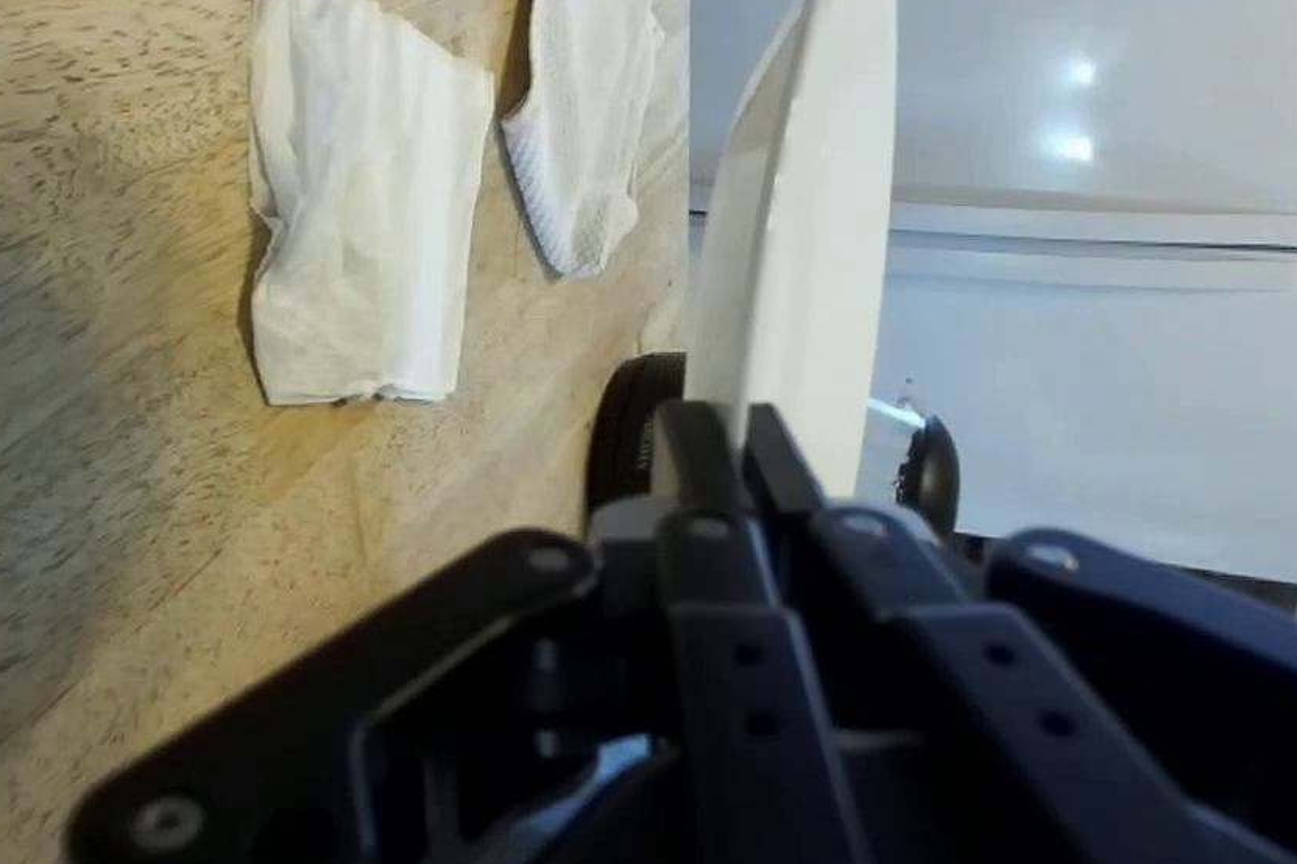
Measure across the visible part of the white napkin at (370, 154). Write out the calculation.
Real size ≈ 14.2 cm
Opposite edges: (366, 396), (374, 5)
Apparent size = √((374 - 366)² + (396 - 5)²) = 391 px
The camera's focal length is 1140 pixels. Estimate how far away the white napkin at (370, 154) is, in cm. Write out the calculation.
Distance = focal length × real size / apparent size = 1140 × 14.2 / 391 = 41.4 cm
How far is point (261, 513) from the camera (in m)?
0.394
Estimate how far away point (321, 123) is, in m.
0.383
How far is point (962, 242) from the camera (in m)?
1.631
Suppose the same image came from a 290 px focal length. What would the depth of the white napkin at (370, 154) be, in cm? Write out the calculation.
Distance = focal length × real size / apparent size = 290 × 14.2 / 391 = 10.5 cm
